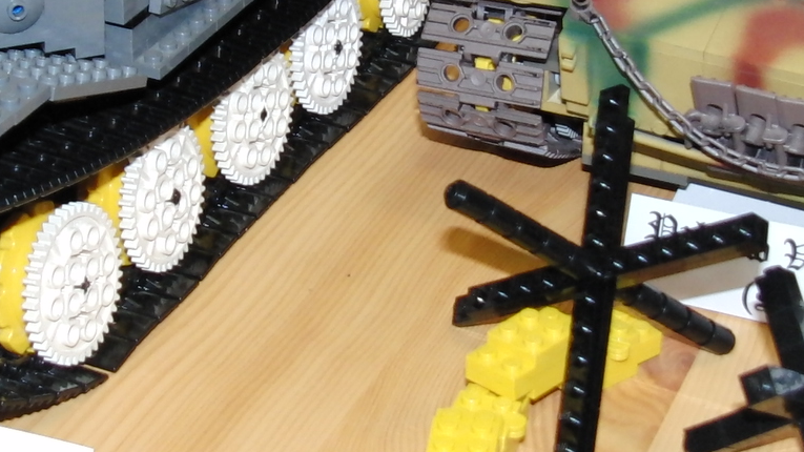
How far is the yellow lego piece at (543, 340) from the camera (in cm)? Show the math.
Edge pixels: (464, 371), (661, 330)
Physical span ≈ 5.3 cm
Span in the image = √((661 − 464)² + (371 − 330)²) = 201 px
Focal length ≈ 2240 px
Distance from the camera = focal length × physical span ÷ span in the image = 2240 × 5.3 ÷ 201 = 59.1 cm
